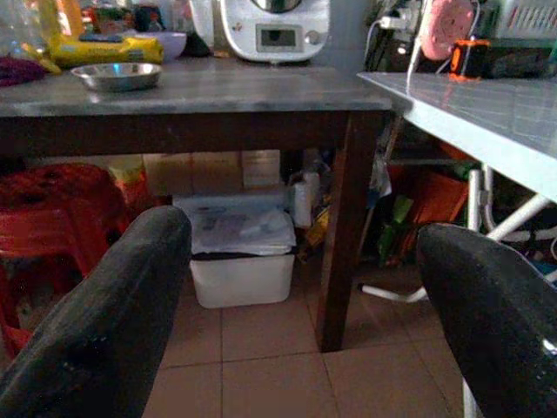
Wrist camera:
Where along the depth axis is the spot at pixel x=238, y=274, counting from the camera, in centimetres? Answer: about 102.5 centimetres
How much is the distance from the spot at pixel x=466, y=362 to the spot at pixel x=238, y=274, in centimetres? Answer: about 97.5 centimetres
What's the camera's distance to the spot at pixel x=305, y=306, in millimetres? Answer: about 1118 millimetres
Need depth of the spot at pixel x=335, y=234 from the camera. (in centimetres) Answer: about 75.7 centimetres
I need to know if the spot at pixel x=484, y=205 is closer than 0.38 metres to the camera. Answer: no
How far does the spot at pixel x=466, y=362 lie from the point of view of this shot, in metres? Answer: about 0.079 metres
